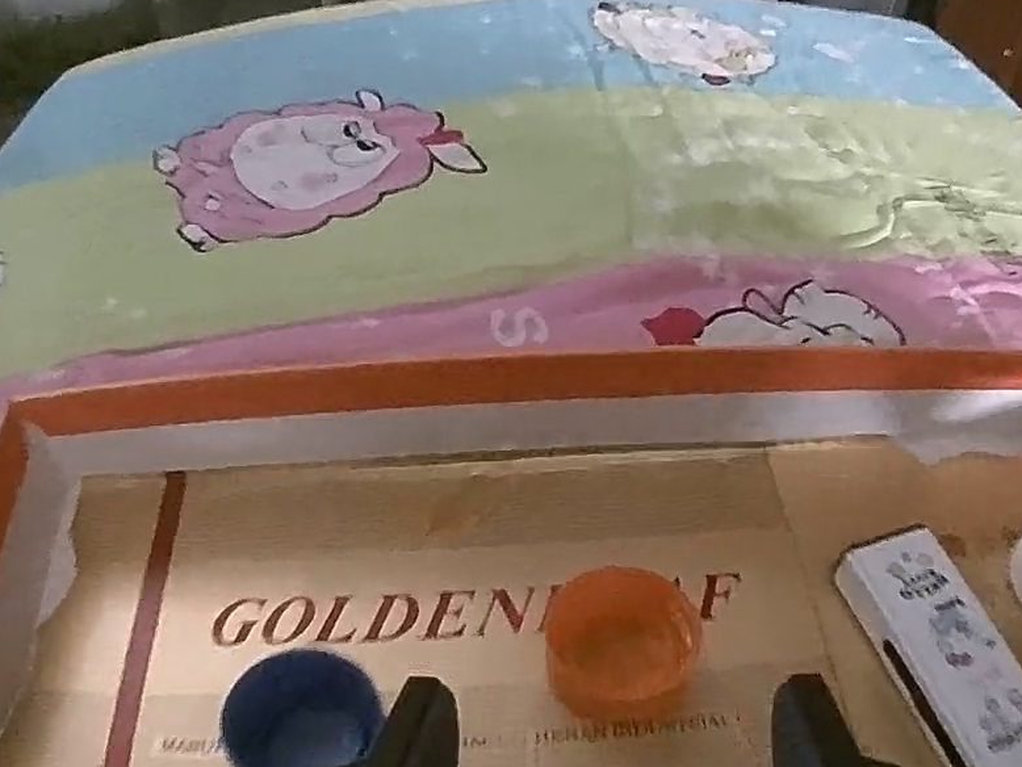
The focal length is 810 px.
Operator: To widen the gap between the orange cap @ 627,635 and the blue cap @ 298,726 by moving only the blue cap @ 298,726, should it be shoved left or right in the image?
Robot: left
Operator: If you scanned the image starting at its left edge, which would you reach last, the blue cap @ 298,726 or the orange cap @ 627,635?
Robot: the orange cap
